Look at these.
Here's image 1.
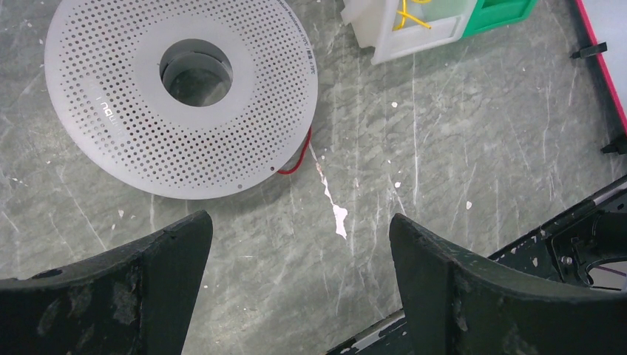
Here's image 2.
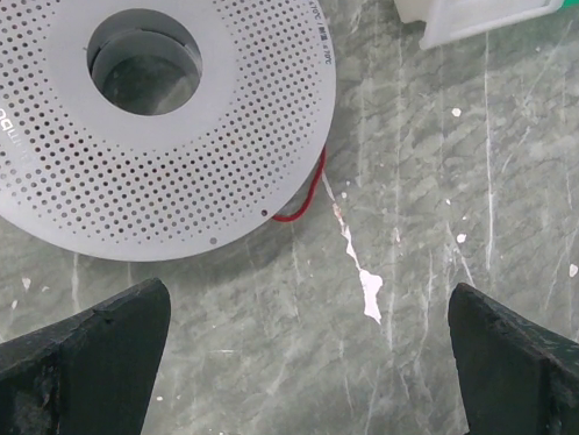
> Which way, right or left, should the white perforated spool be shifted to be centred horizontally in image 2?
right
